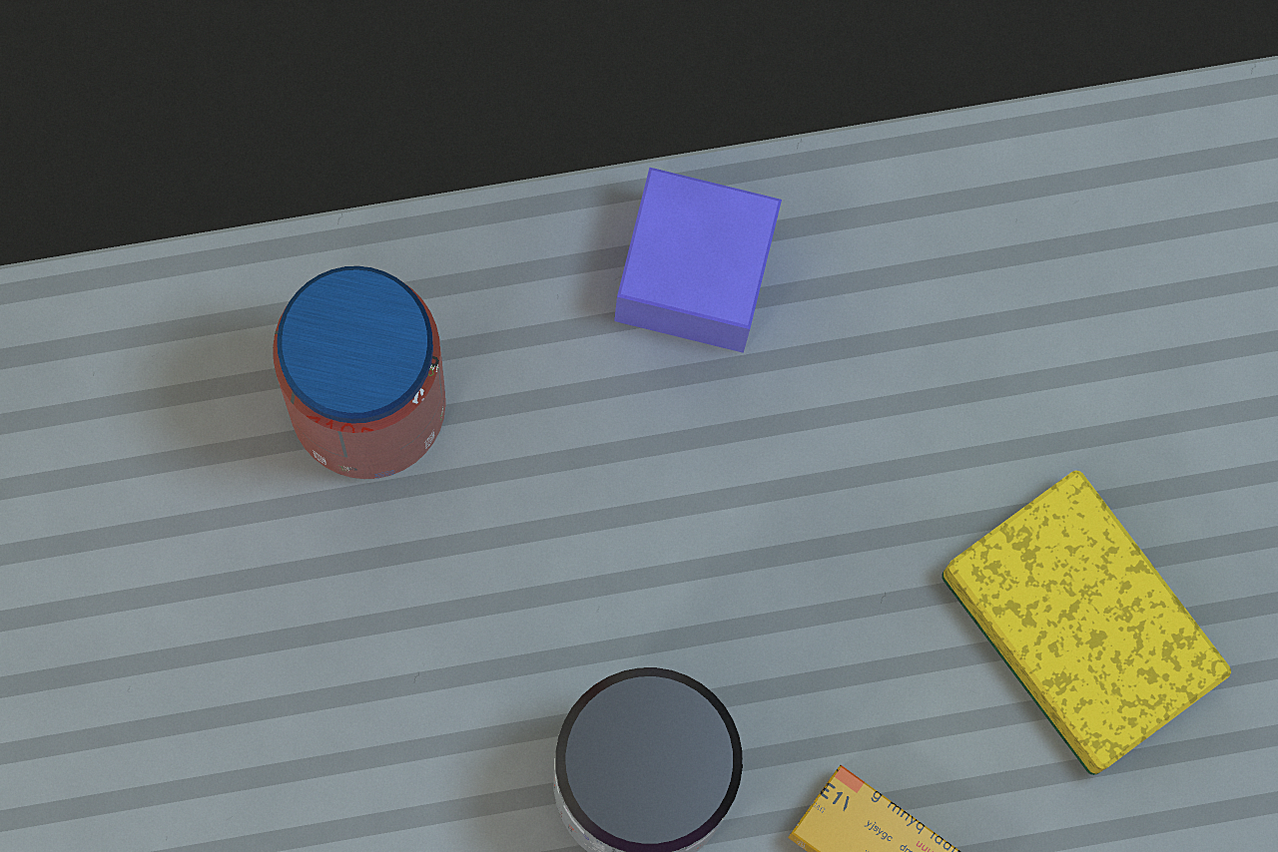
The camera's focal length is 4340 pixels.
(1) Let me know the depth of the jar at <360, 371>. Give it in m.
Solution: 1.69 metres.
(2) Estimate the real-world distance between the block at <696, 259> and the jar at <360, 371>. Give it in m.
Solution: 0.17 metres.
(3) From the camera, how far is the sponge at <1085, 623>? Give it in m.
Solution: 1.80 metres.
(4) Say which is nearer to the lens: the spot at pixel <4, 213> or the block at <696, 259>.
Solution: The block at <696, 259>.
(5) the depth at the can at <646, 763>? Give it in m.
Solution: 1.71 metres.
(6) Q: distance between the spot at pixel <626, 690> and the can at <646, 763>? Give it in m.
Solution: 0.03 metres.
